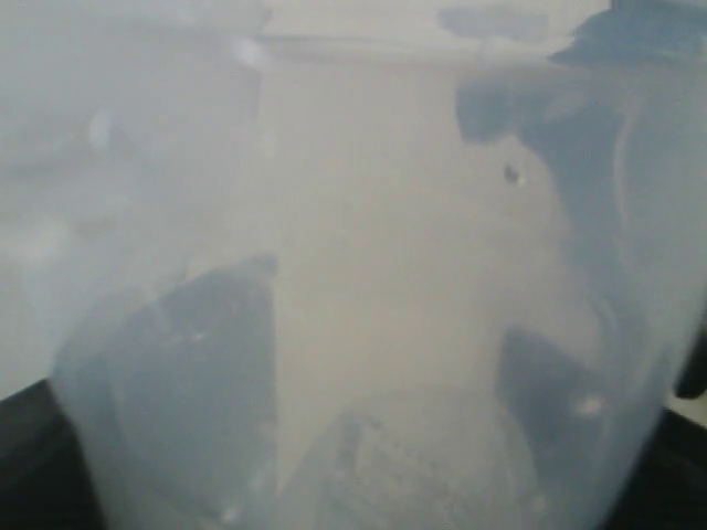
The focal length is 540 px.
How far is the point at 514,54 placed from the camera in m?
0.284

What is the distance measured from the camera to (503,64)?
0.284 metres

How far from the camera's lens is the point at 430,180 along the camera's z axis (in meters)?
0.258

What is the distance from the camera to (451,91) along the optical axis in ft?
0.924

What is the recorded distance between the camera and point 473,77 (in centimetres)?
28.4

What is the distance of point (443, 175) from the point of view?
26.0cm

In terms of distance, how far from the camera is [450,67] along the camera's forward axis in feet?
0.941
